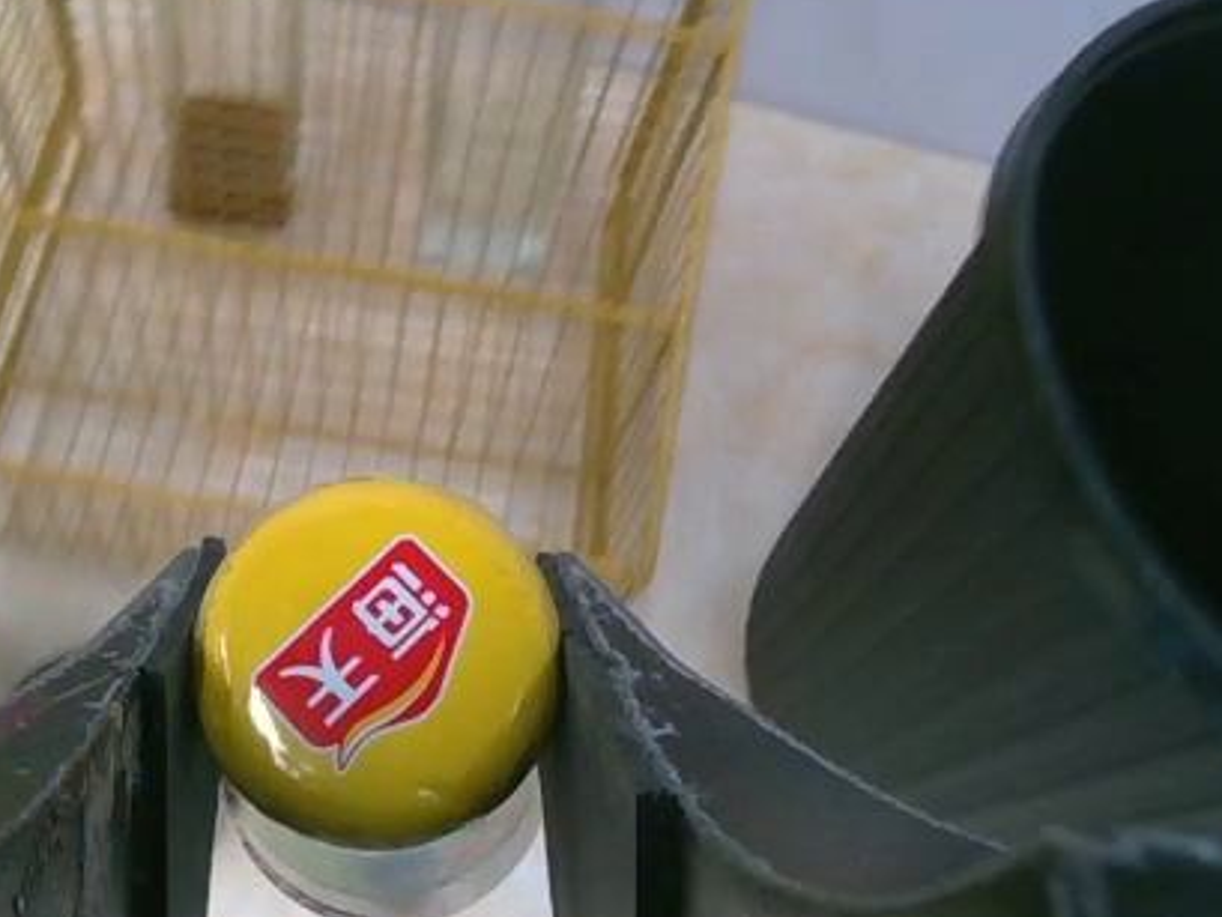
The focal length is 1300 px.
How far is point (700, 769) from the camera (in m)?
0.085
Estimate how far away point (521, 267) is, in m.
0.564
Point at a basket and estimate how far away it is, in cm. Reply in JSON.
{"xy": [132, 371], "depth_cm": 55.4}
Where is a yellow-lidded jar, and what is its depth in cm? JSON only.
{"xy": [377, 619], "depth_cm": 11.0}
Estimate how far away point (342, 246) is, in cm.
58.8
